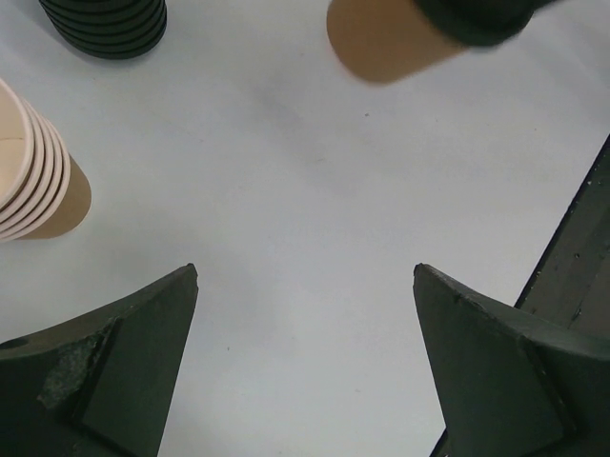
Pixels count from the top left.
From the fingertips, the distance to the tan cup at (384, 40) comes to 123 millimeters.
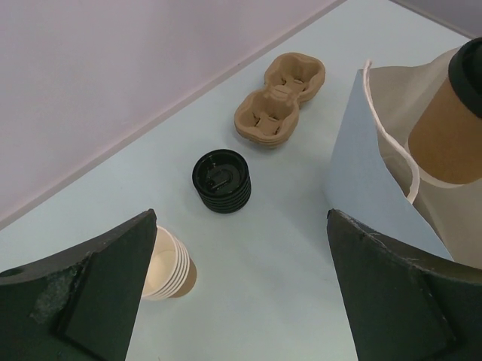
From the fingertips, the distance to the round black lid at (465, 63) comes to 180 millimeters.
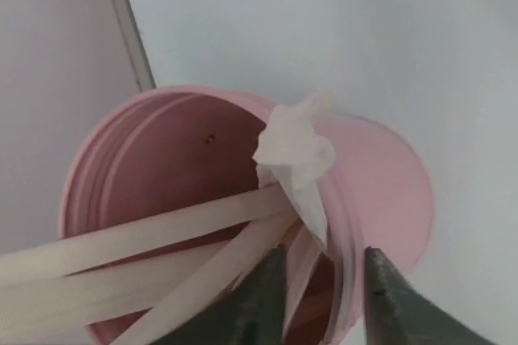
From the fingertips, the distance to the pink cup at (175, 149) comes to 90 millimeters.
